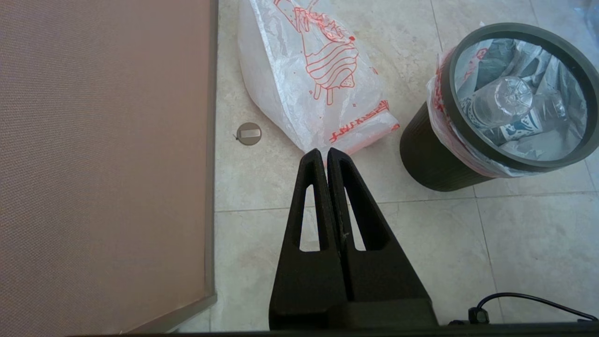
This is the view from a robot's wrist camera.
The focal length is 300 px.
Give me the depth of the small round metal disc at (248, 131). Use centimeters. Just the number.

73.1

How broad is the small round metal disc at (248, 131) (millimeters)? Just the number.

57

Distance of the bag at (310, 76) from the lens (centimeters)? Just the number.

67.7

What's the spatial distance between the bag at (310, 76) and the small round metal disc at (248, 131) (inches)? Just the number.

7.7

